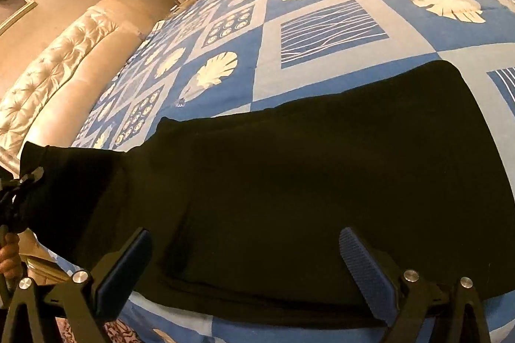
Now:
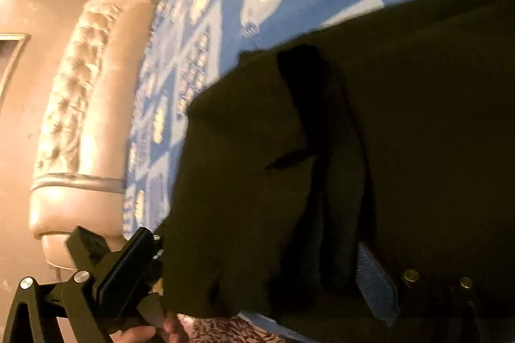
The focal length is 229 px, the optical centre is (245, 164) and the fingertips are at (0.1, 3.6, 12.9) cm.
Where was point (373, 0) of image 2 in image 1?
[247, 107]
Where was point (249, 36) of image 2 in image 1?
[177, 107]
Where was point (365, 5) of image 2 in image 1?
[240, 109]
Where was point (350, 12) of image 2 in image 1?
[229, 112]
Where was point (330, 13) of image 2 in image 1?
[221, 110]
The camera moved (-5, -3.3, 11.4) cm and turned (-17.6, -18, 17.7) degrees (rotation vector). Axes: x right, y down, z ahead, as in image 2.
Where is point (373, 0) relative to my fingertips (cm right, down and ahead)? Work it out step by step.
Same point in image 1: (247, 107)
Lens distortion: too large to triangulate
Estimated depth ≈ 11.8 cm
Right of the camera ≈ 9.6 cm
Down from the camera ≈ -12.3 cm
From the fingertips = (right, down, depth) − fingertips = (9.6, -12.3, 11.8) − (0.1, 3.6, 12.9) = (9.5, -15.9, -1.1) cm
Between the fingers? no
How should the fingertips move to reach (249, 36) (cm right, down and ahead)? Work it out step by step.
Same point in image 1: (177, 107)
Lens distortion: too large to triangulate
Estimated depth ≈ 25.3 cm
Right of the camera ≈ 0.5 cm
Down from the camera ≈ -15.9 cm
From the fingertips = (right, down, depth) − fingertips = (0.5, -15.9, 25.3) − (0.1, 3.6, 12.9) = (0.4, -19.5, 12.4) cm
Between the fingers? no
